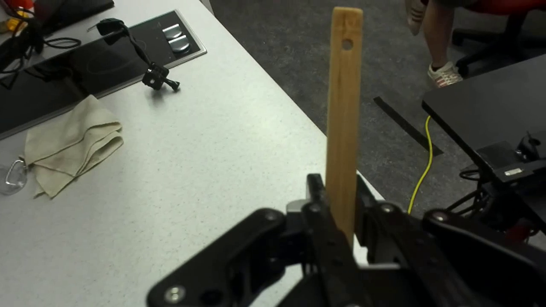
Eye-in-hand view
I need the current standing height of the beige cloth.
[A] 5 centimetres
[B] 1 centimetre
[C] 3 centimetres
C
